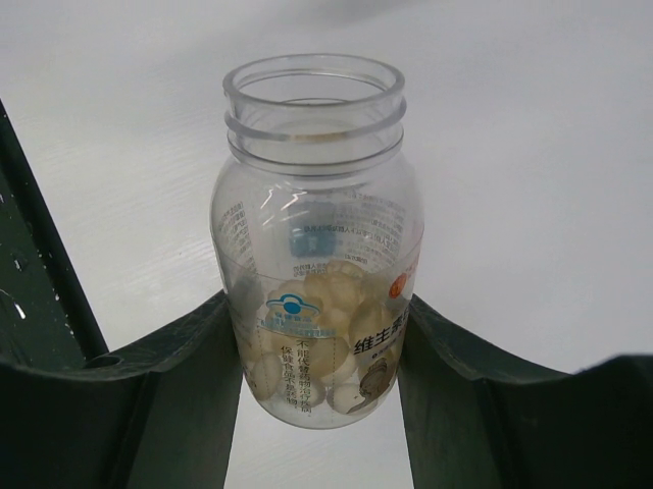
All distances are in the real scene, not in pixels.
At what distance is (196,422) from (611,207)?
0.43 m

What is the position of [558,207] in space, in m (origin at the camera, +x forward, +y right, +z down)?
(0.377, 0.219, -0.035)

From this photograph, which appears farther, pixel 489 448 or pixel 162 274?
pixel 162 274

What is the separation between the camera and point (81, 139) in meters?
0.32

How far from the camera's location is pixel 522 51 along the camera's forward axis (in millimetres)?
370

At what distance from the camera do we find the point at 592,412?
3.9 centimetres

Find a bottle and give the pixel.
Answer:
(314, 203)

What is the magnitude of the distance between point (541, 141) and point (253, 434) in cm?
37.4

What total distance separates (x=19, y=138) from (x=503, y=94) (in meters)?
0.42

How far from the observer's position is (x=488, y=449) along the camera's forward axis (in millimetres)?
61

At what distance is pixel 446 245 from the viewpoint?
363 millimetres

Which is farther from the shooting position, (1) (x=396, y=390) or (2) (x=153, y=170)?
(1) (x=396, y=390)

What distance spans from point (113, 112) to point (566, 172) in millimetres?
409

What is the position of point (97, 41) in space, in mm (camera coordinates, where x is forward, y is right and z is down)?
(323, -189, -166)

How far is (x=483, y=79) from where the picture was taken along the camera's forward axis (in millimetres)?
365

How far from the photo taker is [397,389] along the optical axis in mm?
358

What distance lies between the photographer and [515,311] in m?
0.37

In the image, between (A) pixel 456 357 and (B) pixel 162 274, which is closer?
(A) pixel 456 357
